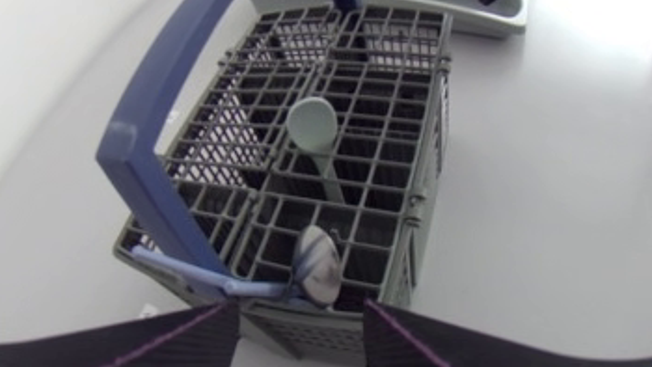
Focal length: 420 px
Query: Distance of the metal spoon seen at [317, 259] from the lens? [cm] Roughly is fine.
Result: Roughly 16cm.
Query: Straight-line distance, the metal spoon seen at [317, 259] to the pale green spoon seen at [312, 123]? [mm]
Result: I'd say 75mm.
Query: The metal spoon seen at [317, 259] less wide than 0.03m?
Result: yes
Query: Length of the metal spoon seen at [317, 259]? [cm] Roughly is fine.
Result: It's about 3cm long.
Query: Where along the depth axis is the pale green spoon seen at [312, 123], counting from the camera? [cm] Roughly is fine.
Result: About 20cm from the camera.
